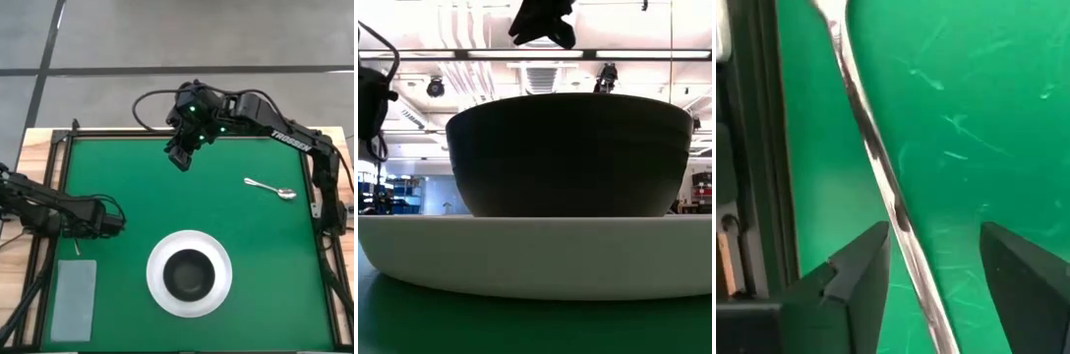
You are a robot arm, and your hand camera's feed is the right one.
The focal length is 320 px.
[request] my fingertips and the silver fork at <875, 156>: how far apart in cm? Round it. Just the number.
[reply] 4
